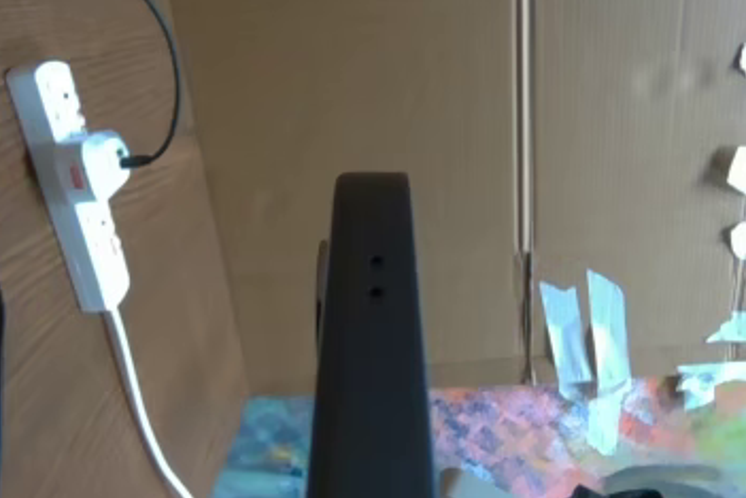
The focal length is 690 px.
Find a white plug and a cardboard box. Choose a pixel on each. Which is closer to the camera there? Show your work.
White plug: at (75, 156), depth ~ 52.7 cm
Cardboard box: at (483, 52), depth ~ 89.2 cm
Depths: 52.7 < 89.2
Closer to the camera: white plug
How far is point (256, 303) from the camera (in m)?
1.05
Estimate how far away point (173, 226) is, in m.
0.82
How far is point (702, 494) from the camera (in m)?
1.18
